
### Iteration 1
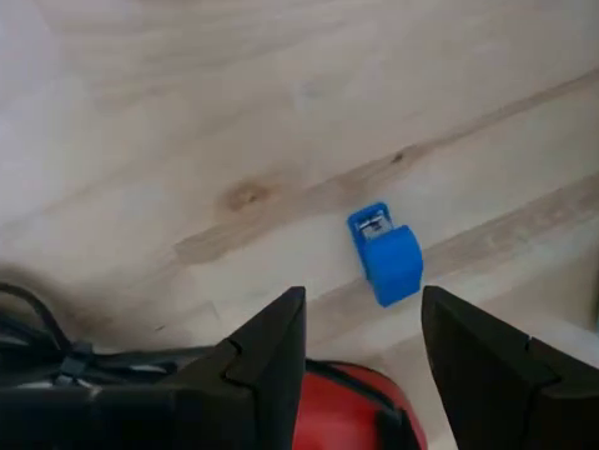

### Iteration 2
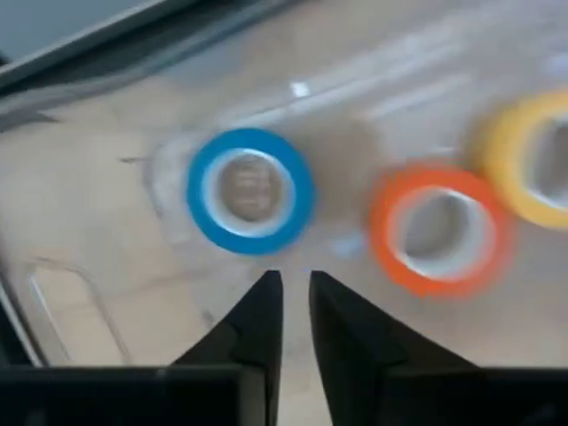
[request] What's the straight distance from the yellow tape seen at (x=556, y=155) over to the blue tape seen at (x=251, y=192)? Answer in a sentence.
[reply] That's roughly 14.3 centimeters.
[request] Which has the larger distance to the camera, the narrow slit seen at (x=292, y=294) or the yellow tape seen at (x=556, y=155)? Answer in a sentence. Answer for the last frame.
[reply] I'd go with the narrow slit.
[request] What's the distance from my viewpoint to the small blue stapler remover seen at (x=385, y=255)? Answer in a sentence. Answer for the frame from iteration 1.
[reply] I'd estimate 14.2 centimeters.
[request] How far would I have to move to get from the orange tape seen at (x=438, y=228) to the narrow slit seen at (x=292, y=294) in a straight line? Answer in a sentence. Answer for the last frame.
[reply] It comes to 8.5 centimeters.
